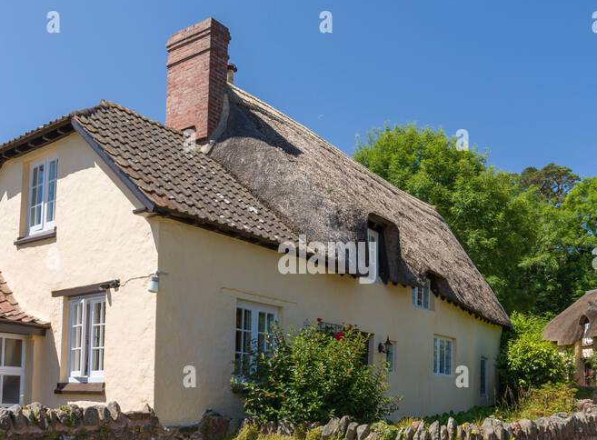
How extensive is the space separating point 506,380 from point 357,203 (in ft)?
34.6

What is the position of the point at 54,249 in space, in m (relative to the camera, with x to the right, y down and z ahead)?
(-4.34, 0.55, 12.04)

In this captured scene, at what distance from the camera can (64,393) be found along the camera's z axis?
1105 centimetres

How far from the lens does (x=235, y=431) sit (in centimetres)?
1034

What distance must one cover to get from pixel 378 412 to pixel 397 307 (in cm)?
483

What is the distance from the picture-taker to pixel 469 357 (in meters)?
19.5

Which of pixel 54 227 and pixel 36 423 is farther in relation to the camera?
pixel 54 227

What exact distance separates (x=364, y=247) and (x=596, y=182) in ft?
122

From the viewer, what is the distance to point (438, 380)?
17191 mm

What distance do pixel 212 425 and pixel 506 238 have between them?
2352 cm

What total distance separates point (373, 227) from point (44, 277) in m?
6.97

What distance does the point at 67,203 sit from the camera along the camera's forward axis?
12.1 metres

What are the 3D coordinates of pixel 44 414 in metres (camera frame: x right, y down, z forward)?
(-3.30, 2.53, 8.52)

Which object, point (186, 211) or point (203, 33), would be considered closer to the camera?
point (186, 211)

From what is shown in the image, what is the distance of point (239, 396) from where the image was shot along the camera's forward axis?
1097cm

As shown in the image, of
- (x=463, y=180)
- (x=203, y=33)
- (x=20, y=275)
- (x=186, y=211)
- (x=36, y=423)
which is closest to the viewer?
(x=36, y=423)

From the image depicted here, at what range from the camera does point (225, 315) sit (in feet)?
36.5

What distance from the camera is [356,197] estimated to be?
1570cm

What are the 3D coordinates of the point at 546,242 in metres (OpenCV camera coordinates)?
(16.14, 1.47, 42.55)

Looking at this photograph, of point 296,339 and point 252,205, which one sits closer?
point 296,339

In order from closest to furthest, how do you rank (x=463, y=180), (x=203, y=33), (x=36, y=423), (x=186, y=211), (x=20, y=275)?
(x=36, y=423)
(x=186, y=211)
(x=20, y=275)
(x=203, y=33)
(x=463, y=180)

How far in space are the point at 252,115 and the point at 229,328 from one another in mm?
6521

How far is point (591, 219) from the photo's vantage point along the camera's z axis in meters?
45.0
